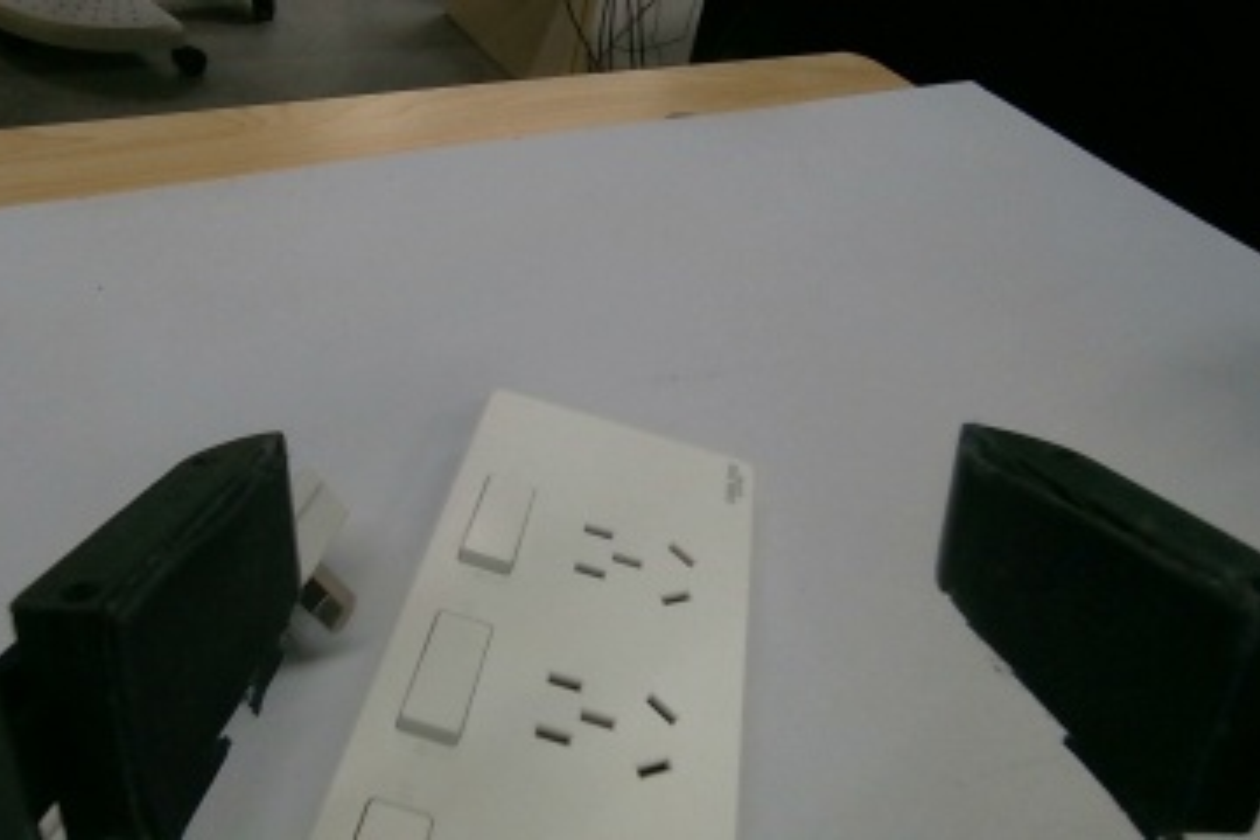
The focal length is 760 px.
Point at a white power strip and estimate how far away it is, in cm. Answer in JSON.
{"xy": [547, 726], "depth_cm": 16.7}
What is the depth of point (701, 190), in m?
0.39
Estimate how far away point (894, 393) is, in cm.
30.4
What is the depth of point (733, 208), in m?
0.38
